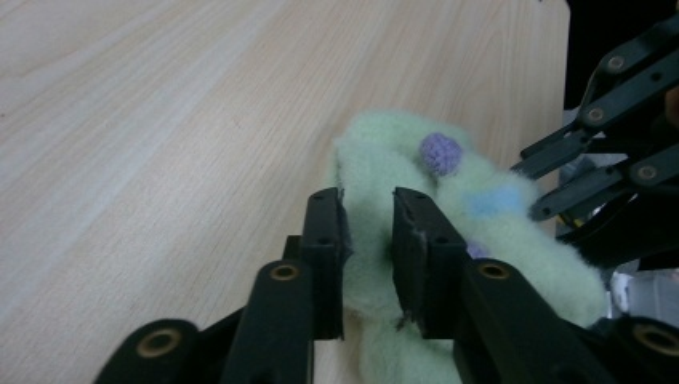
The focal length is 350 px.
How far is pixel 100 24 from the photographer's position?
0.482 feet

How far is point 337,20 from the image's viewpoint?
0.671 ft

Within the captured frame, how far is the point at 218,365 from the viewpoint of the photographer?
61mm

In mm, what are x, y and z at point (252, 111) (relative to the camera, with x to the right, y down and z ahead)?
(-39, -36, 157)

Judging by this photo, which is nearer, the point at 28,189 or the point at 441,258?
the point at 441,258

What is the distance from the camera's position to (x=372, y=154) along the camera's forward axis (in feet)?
0.407

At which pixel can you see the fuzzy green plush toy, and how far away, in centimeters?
(481, 232), 10.7 centimeters

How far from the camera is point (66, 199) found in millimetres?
115

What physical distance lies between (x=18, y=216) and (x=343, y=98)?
13.8 centimetres

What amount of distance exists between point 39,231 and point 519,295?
13.6 centimetres

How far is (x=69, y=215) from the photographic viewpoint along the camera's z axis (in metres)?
0.114

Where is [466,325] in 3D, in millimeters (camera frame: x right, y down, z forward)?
(26, 27, 69)

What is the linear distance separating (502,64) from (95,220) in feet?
0.843

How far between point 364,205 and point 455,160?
0.115 ft

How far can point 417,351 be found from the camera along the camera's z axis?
4.19 inches

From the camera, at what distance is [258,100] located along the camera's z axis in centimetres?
16.1

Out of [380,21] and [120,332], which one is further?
[380,21]
